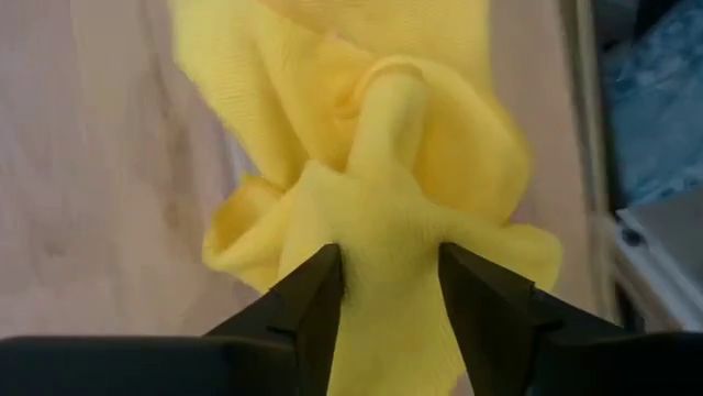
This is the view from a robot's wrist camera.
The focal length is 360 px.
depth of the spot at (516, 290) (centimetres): 7
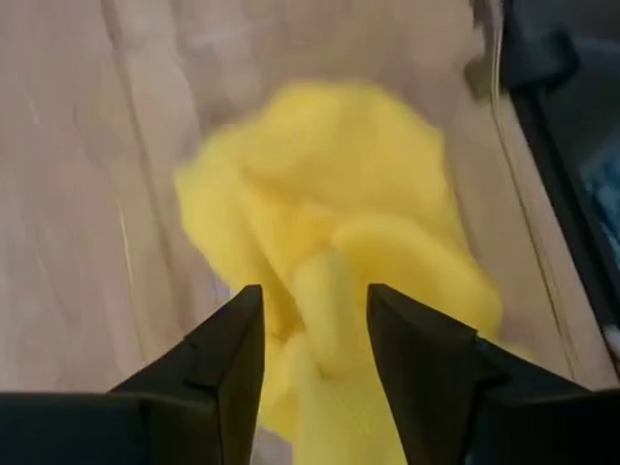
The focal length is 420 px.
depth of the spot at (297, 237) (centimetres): 20
